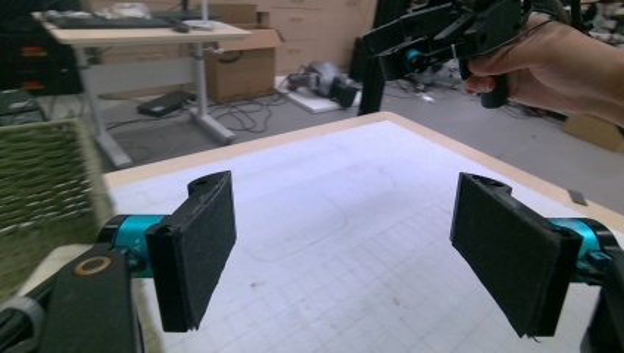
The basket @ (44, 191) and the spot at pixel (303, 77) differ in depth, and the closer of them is the basket @ (44, 191).
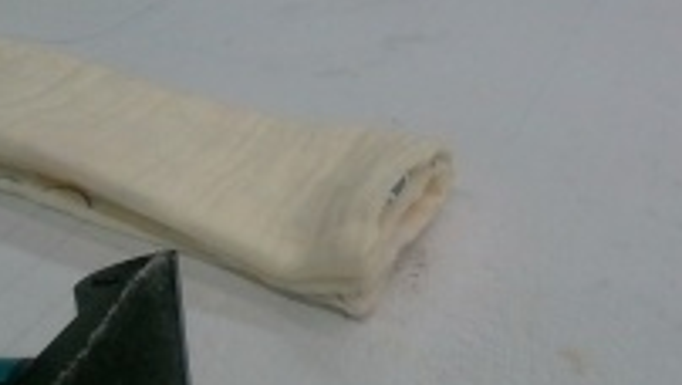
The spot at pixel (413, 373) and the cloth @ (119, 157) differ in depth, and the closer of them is the spot at pixel (413, 373).
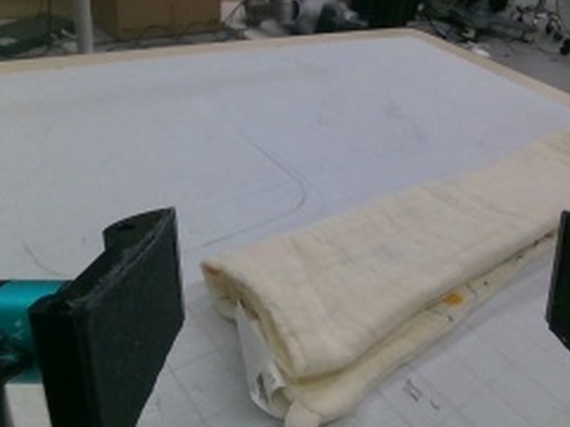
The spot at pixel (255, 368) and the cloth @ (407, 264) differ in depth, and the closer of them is the spot at pixel (255, 368).
